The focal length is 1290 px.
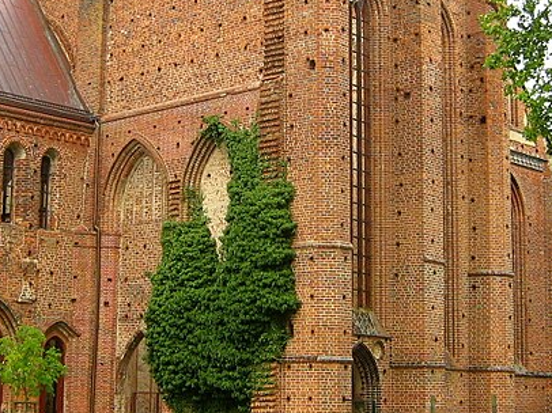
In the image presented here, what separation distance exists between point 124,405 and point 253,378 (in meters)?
5.35

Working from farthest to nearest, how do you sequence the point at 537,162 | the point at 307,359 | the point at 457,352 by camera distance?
the point at 537,162, the point at 457,352, the point at 307,359

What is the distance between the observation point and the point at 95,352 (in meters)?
33.7

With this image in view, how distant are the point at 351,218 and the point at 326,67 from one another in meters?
3.91

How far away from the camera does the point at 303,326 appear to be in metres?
28.8

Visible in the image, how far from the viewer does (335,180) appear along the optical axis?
29095mm

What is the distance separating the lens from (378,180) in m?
32.4

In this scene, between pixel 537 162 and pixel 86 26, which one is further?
pixel 537 162

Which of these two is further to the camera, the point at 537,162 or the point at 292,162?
the point at 537,162

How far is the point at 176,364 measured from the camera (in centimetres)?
3054

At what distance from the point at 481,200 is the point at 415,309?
440 centimetres

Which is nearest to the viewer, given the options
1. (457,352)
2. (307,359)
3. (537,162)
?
(307,359)

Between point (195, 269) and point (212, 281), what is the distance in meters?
0.59

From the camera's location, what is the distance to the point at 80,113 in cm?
3447

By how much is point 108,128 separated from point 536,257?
1512 centimetres

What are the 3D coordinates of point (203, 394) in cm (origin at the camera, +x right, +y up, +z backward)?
(-172, -443, -3036)

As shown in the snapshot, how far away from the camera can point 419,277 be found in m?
31.7

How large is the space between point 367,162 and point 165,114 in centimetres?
534

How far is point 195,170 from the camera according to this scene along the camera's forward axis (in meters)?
32.2

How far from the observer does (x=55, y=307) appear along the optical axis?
3318 centimetres

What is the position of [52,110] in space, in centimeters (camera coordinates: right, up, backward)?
(-591, 253, -3372)

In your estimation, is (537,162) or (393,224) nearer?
(393,224)

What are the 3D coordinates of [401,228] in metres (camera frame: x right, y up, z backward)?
(3.12, -0.55, -32.10)
